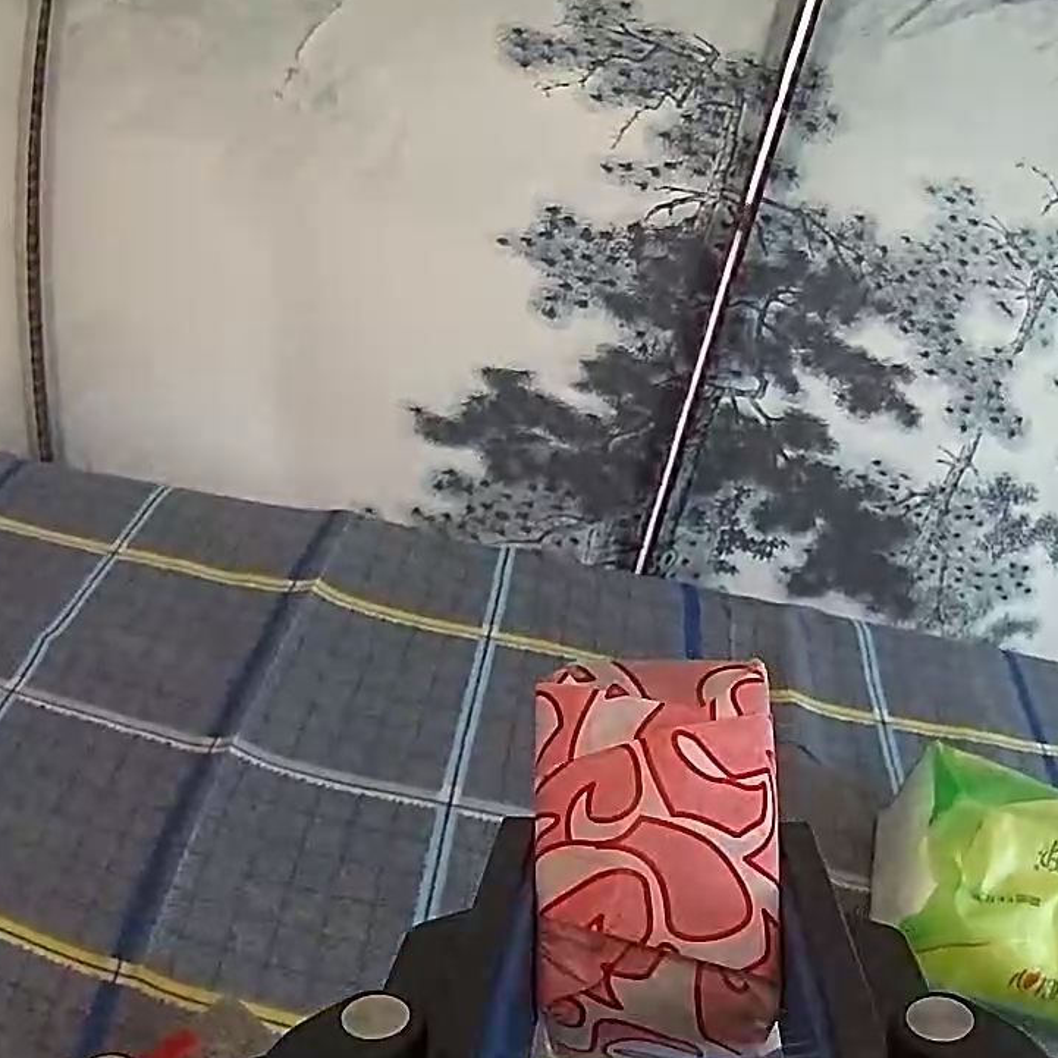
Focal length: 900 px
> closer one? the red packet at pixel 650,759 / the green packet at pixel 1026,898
The red packet.
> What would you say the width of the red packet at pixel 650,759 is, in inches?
Around 1.2 in.
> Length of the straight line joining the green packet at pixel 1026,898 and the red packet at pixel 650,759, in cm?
Around 26.4 cm.
